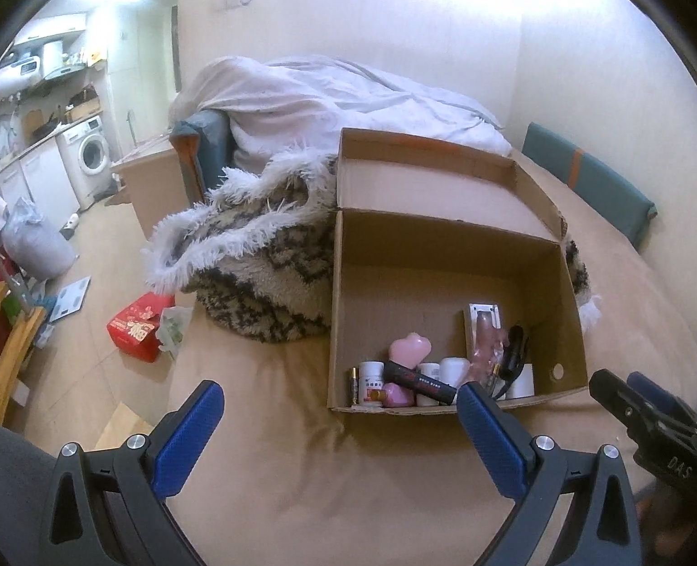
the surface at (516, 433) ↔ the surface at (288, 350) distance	27 cm
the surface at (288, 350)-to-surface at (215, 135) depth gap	13 cm
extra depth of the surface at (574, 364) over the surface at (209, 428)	14 cm
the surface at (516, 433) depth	7 cm
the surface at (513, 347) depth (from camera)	28 cm
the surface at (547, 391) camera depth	26 cm
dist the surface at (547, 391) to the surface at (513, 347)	8 cm
